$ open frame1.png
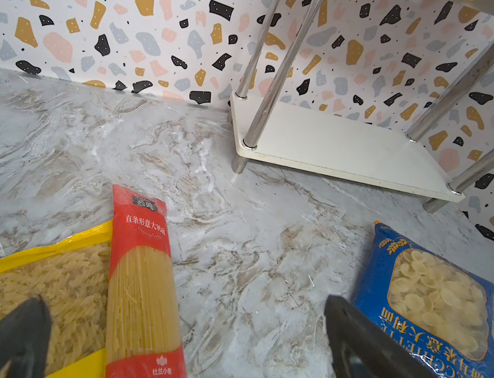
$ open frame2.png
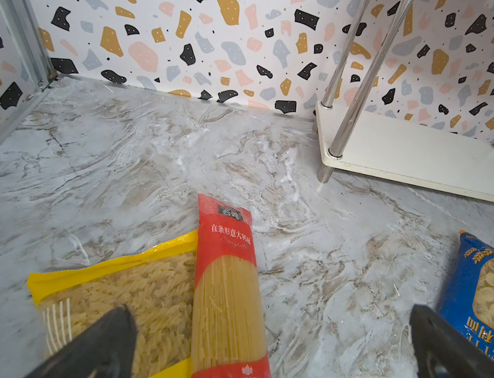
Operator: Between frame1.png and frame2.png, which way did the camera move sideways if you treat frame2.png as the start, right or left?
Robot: right
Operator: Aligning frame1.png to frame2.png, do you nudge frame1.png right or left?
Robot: right
